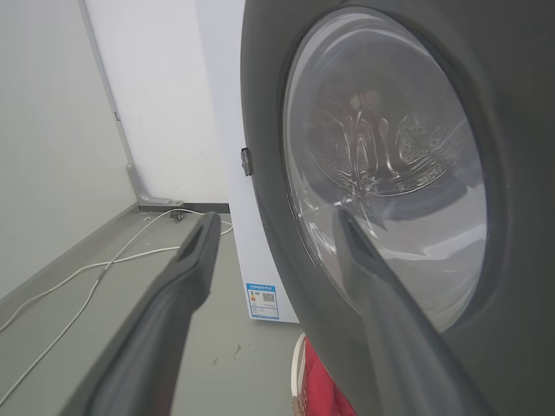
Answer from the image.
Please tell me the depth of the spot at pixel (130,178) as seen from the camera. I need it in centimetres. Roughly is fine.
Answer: 129 centimetres
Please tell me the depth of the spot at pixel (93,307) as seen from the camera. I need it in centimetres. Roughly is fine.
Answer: 87 centimetres
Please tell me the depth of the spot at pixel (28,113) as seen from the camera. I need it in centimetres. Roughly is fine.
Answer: 86 centimetres
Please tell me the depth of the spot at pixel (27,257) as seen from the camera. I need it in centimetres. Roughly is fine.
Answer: 88 centimetres
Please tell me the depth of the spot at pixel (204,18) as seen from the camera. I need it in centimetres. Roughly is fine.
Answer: 41 centimetres
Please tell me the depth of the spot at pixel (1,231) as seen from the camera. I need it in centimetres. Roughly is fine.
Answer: 81 centimetres
